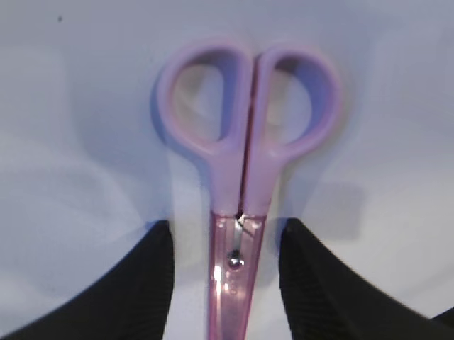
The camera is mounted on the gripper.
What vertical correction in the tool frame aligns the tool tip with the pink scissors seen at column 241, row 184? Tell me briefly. Jog 0.019 meters up.
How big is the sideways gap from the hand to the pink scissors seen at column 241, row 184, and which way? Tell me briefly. Just about 0.005 meters right.
